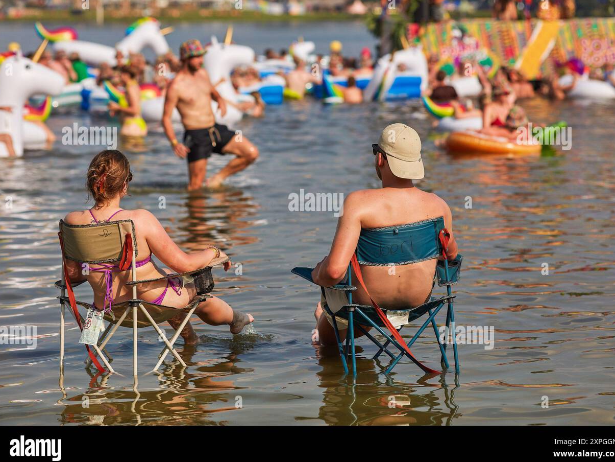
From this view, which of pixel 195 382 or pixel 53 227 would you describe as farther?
pixel 53 227

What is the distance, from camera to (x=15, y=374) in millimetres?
5652

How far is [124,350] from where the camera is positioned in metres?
6.12

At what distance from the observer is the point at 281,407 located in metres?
5.01

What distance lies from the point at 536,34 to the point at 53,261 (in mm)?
22333

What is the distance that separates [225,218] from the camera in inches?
408

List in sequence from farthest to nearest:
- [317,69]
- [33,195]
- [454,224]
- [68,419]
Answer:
[317,69] → [33,195] → [454,224] → [68,419]

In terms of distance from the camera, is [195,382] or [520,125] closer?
[195,382]

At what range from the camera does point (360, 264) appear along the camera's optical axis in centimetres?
520

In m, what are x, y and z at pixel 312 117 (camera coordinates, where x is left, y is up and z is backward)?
(-0.12, 2.61, -21.72)

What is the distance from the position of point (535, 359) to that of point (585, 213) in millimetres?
4885

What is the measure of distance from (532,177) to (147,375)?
836cm

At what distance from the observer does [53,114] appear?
23075mm

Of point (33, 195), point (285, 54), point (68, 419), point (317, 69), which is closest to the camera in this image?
point (68, 419)

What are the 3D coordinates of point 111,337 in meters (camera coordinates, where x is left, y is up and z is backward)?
(1.32, -0.71, -6.37)

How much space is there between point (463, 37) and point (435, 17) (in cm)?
103

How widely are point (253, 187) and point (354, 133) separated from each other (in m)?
6.55

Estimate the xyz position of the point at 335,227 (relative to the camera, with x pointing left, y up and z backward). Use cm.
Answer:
(-28, 4, -973)

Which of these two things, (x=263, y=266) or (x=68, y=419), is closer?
(x=68, y=419)

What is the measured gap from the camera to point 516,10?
29040 mm

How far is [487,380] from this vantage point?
5.36 m

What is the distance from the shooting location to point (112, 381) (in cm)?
544

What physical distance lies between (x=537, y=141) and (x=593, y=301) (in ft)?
27.0
